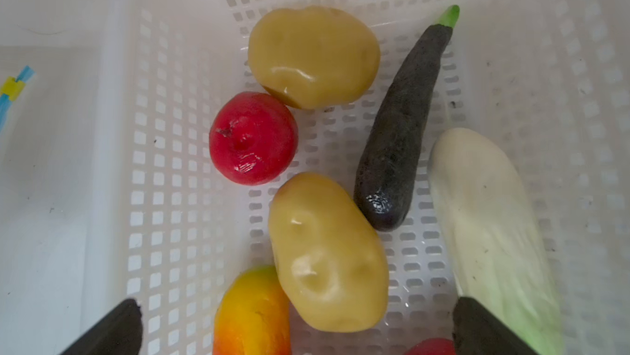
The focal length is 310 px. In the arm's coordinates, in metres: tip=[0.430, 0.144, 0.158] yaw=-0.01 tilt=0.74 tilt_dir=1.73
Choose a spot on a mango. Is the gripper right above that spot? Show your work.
Mango: pixel (250, 346)
Spot straight below the gripper: (319, 276)
Gap right in the image ≈ -0.043 m
Gap up in the image ≈ -0.038 m
Image right, in the arm's axes = (cos(yaw), sin(yaw)) = (cos(-0.01), sin(-0.01)) = (1.000, -0.010)
Image up, in the arm's axes = (-sin(yaw), cos(yaw)) = (0.010, 1.000)
Move = gap right × image right + gap up × image up = -0.043 × (1.000, -0.010) + (-0.038) × (0.010, 1.000) = (-0.043, -0.038) m
New position = tip + move = (0.430, 0.144) + (-0.043, -0.038) = (0.387, 0.106) m
Length of the move = √((-0.043)² + (-0.038)²) = 0.057 m
Lined up (within 0.02 m)? 0.057 ≥ 0.02, so no
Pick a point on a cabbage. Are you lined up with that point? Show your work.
Cabbage: pixel (488, 235)
Spot straight below the gripper: (319, 276)
Gap right in the image ≈ 0.093 m
Gap up in the image ≈ 0.020 m
Image right, in the arm's axes = (cos(yaw), sin(yaw)) = (cos(-0.01), sin(-0.01)) = (1.000, -0.010)
Image up, in the arm's axes = (-sin(yaw), cos(yaw)) = (0.010, 1.000)
Move = gap right × image right + gap up × image up = 0.093 × (1.000, -0.010) + 0.020 × (0.010, 1.000) = (0.093, 0.019) m
New position = tip + move = (0.430, 0.144) + (0.093, 0.019) = (0.523, 0.163) m
Length of the move = √(0.093² + 0.019²) = 0.095 m
Lined up (within 0.02 m)? 0.095 ≥ 0.02, so no
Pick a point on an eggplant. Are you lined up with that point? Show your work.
Eggplant: pixel (401, 137)
Spot straight below the gripper: (319, 276)
Gap right in the image ≈ 0.053 m
Gap up in the image ≈ 0.077 m
Image right, in the arm's axes = (cos(yaw), sin(yaw)) = (cos(-0.01), sin(-0.01)) = (1.000, -0.010)
Image up, in the arm's axes = (-sin(yaw), cos(yaw)) = (0.010, 1.000)
Move = gap right × image right + gap up × image up = 0.053 × (1.000, -0.010) + 0.077 × (0.010, 1.000) = (0.054, 0.076) m
New position = tip + move = (0.430, 0.144) + (0.054, 0.076) = (0.484, 0.220) m
Length of the move = √(0.054² + 0.076²) = 0.093 m
Lined up (within 0.02 m)? 0.093 ≥ 0.02, so no
